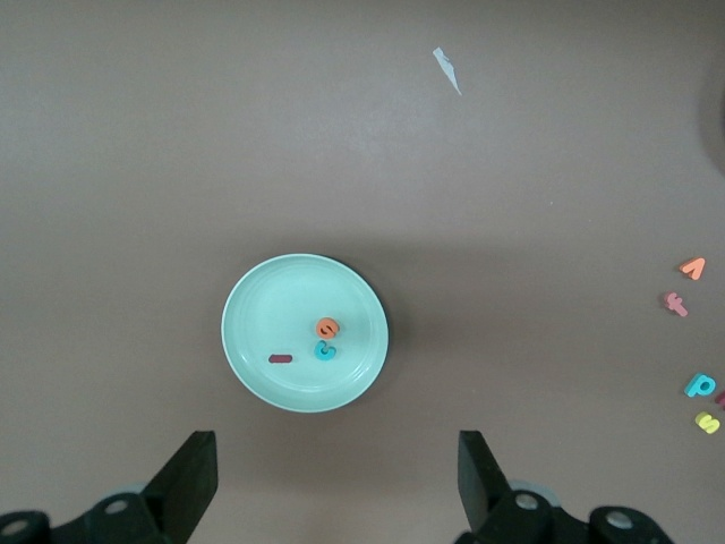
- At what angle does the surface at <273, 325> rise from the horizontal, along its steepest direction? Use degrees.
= 1
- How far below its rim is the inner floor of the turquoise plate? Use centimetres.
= 2
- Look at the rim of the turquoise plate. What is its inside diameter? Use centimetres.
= 18
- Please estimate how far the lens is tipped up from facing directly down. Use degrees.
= 12
